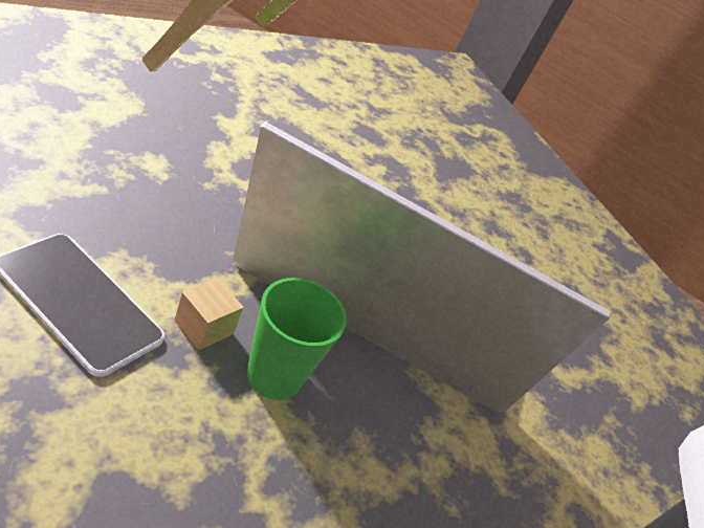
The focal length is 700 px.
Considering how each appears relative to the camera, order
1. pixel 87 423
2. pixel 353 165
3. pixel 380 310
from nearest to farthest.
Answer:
pixel 87 423
pixel 380 310
pixel 353 165

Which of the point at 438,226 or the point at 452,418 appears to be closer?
the point at 438,226

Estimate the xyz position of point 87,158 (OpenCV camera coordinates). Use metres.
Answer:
(-0.286, -0.114, 0.758)

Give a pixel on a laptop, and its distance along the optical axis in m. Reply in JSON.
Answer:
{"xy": [408, 275], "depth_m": 0.610}

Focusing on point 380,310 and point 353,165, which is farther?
point 353,165

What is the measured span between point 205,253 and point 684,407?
1.903ft

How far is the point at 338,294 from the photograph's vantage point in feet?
2.221

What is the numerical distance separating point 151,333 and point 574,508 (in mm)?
424

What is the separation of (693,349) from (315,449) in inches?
22.33

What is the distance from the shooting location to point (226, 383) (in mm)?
617

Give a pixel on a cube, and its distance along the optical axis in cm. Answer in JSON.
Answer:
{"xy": [207, 313], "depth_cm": 61.3}

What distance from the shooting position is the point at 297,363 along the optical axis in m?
0.575

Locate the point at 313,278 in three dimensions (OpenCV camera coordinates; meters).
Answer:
(-0.037, 0.014, 0.675)

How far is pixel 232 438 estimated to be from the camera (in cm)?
58.1

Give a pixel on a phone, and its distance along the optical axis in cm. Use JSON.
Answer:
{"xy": [80, 304], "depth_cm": 61.2}

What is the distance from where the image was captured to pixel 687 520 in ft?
1.533

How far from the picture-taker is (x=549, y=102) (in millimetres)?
2560

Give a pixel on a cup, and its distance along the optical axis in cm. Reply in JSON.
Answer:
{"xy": [300, 321], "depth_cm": 62.9}

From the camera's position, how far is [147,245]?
2.294 ft

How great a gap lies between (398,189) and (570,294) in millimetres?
416

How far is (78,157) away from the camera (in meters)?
0.754
